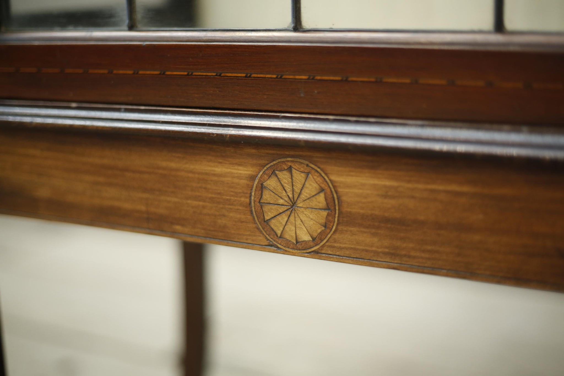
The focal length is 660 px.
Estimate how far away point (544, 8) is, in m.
0.28
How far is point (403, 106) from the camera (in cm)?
29.0
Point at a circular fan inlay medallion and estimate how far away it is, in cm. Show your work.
Pixel: (295, 205)
Opposite edges: (273, 162), (316, 248)
Apparent span = √((316 − 273)² + (248 − 162)²) = 96 px
Physical span ≈ 4.5 cm
Depth = focal length × physical span ÷ apparent span = 660 × 4.5 ÷ 96 = 30.9 cm
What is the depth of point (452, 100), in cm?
28.4
